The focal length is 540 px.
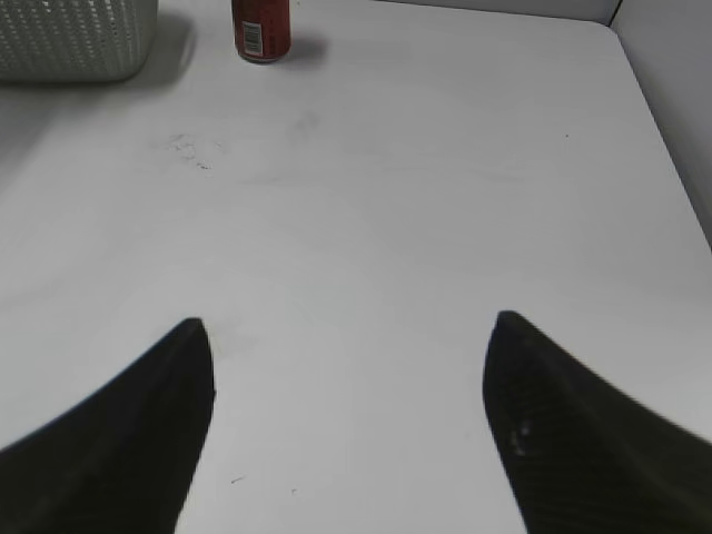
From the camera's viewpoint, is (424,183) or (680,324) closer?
(680,324)

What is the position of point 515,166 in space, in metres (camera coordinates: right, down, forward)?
(0.136, -0.069, 0.472)

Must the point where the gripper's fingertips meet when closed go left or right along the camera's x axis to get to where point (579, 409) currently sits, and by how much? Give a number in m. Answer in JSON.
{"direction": "right", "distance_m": 0.034}

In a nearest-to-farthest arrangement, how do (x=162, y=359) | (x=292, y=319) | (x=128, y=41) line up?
1. (x=162, y=359)
2. (x=292, y=319)
3. (x=128, y=41)

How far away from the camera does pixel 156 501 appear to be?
0.290ft

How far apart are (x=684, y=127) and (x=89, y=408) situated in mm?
564

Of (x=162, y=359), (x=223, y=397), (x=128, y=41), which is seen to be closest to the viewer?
(x=162, y=359)

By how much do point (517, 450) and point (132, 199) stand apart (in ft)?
1.250

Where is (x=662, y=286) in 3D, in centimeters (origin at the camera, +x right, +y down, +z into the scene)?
(22.3, 2.9, 40.3)

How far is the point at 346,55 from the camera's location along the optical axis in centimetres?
55.5

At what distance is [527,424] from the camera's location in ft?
0.326

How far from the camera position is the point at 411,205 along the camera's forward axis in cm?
43.6

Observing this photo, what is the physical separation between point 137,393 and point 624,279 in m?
0.393

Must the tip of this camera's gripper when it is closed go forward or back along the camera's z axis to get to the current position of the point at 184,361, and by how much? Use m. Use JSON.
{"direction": "back", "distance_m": 0.021}

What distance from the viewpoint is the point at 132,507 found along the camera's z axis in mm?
79

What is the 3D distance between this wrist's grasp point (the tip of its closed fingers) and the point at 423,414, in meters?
0.227

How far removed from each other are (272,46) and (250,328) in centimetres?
29.7

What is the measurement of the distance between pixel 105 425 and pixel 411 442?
266 mm

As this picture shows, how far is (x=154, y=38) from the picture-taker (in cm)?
54.9

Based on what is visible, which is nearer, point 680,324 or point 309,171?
point 680,324

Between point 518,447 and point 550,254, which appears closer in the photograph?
point 518,447

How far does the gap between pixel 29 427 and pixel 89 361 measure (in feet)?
0.153

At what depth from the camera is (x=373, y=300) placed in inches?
14.88

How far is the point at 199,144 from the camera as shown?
46.2 cm

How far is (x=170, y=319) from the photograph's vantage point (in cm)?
35.8

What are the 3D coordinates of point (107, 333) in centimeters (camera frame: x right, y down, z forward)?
(-16.0, 5.5, 35.0)

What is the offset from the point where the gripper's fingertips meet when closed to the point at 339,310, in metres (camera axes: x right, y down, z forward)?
(-0.011, 0.018, 0.250)
